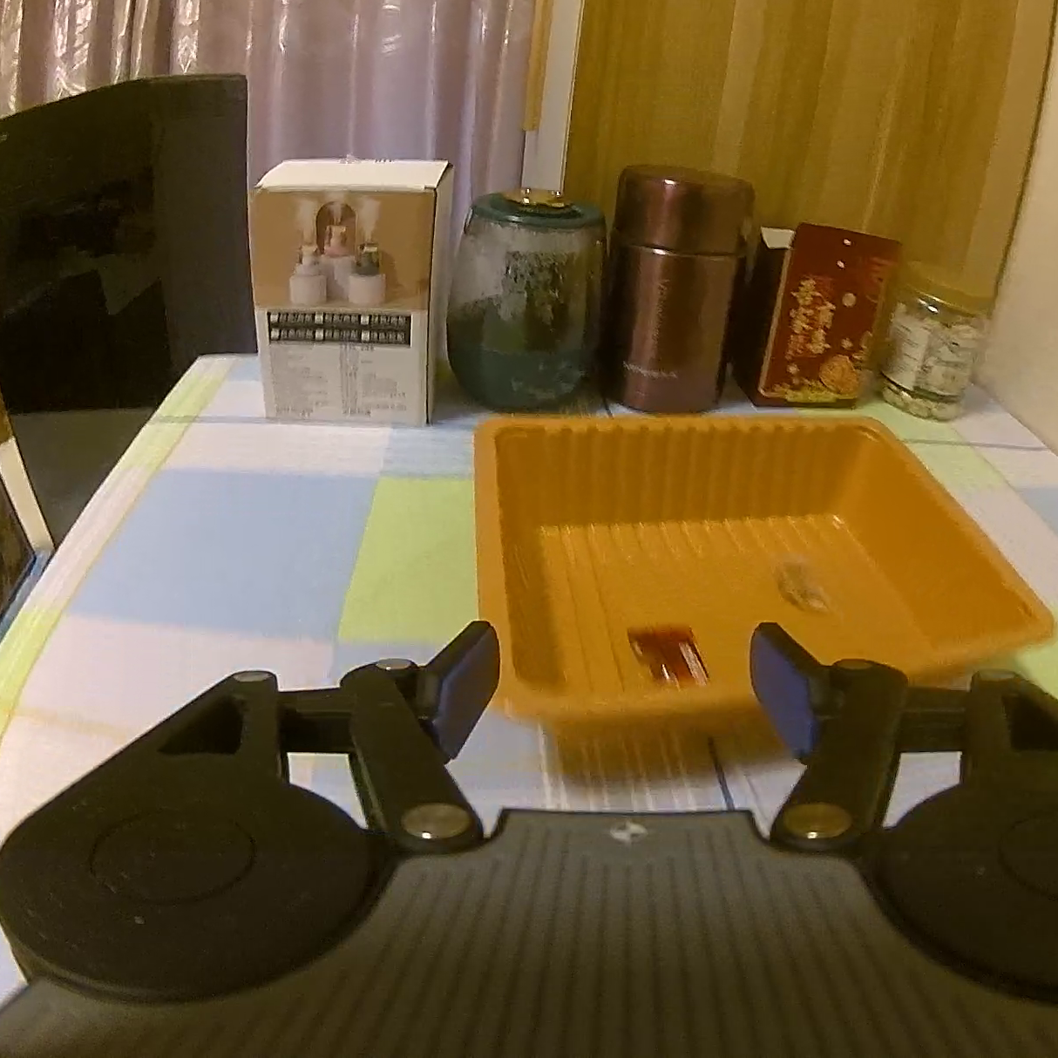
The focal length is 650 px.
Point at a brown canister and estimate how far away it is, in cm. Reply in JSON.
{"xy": [680, 237], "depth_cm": 46.8}
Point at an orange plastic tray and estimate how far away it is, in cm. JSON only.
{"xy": [714, 528], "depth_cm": 41.5}
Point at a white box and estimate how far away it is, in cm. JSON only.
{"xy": [350, 241], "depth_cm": 38.7}
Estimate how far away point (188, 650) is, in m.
0.265
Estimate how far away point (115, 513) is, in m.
0.330
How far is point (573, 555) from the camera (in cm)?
38.0
